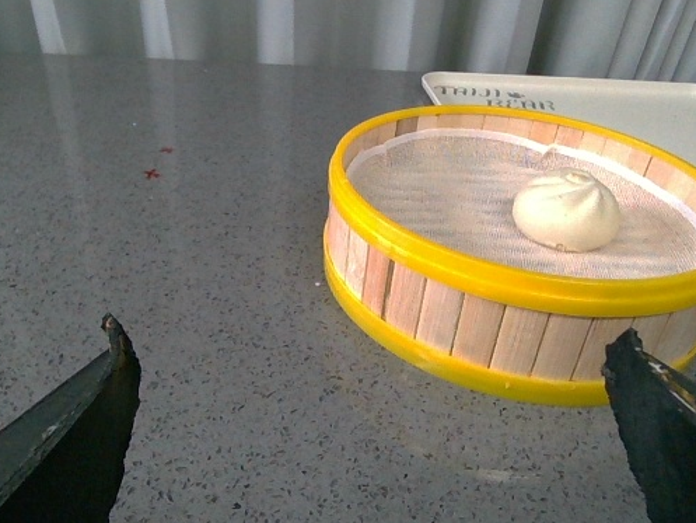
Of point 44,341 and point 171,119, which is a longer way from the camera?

point 171,119

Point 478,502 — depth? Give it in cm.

21.7

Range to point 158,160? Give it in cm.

45.1

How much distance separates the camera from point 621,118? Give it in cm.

64.9

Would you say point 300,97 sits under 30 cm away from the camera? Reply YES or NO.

NO

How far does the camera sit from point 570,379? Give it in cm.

25.6

